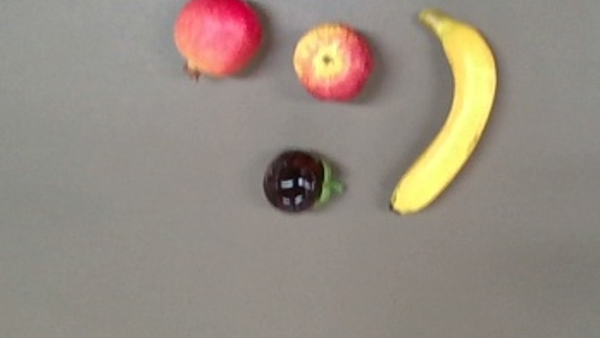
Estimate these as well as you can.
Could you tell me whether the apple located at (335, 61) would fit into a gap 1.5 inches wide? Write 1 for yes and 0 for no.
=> 0
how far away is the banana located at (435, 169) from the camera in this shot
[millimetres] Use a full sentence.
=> Looking through the camera, the banana located at (435, 169) is about 603 millimetres away.
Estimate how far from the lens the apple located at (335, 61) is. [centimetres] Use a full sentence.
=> Relative to the camera, the apple located at (335, 61) sits at a depth of 58.7 centimetres.
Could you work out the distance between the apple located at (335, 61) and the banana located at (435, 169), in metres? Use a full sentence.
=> The 3D distance between the apple located at (335, 61) and the banana located at (435, 169) comes to 0.132 metres.
